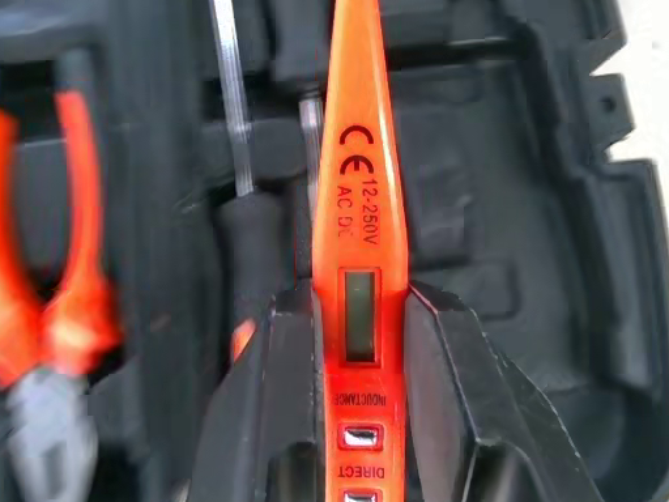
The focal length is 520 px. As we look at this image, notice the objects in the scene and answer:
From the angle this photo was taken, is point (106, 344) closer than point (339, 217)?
No

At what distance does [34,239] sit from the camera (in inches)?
6.15

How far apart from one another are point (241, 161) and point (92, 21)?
0.215ft

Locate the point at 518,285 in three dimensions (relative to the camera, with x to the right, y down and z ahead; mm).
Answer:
(58, 11, 165)

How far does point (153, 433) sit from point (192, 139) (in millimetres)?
86

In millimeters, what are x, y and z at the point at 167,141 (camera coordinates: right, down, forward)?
(-49, -32, 153)

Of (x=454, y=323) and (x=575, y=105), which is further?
(x=575, y=105)

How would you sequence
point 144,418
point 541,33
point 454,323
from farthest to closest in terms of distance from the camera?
point 541,33 > point 144,418 > point 454,323

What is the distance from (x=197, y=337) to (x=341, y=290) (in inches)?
2.60

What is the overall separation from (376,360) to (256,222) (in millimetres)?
72

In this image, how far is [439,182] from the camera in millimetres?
155

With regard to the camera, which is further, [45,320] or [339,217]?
[45,320]

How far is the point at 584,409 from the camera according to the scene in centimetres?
15.4

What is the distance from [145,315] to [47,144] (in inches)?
2.68

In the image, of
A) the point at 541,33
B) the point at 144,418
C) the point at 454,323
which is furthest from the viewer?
the point at 541,33

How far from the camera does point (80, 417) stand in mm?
138

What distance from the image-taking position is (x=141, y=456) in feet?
0.43

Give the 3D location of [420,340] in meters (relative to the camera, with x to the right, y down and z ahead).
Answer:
(0.013, 0.014, 0.082)

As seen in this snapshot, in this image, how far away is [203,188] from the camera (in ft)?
0.51

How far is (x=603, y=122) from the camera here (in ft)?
0.50

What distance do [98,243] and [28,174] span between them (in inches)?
1.53

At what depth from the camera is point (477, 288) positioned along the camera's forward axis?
16.5 cm

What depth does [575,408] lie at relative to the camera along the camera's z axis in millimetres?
156
